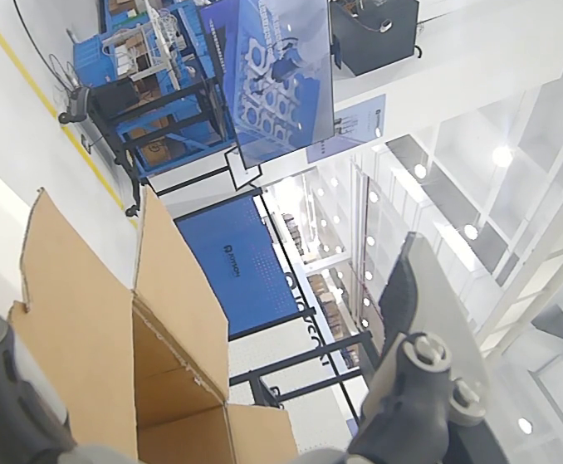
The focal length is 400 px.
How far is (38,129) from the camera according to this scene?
1.939m

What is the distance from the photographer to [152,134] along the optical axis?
2.935 metres

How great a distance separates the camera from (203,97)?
2.873 meters

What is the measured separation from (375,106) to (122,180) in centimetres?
245.1

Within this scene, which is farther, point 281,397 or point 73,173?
point 73,173

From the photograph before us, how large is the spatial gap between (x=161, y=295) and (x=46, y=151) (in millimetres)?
2052

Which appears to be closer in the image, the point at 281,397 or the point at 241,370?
the point at 281,397

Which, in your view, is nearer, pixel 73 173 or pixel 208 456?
pixel 208 456

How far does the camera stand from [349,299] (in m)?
5.884

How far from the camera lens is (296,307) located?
11.760ft

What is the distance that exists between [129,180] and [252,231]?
132.8 centimetres

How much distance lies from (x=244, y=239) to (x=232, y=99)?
146.8 cm

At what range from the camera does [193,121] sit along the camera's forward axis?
116.55 inches

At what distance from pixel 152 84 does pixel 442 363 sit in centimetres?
313.4

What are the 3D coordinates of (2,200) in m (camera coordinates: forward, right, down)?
(0.405, -0.318, -0.036)

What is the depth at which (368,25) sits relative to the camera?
11.482ft

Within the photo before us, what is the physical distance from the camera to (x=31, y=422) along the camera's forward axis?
0.216 feet

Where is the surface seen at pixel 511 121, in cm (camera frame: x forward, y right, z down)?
(482.4, 256.2, -124.3)

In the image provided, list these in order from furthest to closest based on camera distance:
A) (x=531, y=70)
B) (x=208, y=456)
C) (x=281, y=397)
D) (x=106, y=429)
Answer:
(x=531, y=70) → (x=281, y=397) → (x=208, y=456) → (x=106, y=429)

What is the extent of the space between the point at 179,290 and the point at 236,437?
0.239 m

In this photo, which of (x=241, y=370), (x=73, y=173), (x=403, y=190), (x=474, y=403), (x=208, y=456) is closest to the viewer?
(x=474, y=403)

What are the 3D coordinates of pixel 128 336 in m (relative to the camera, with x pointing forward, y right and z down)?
(0.250, -0.100, 0.069)

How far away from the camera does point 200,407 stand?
1.672 feet
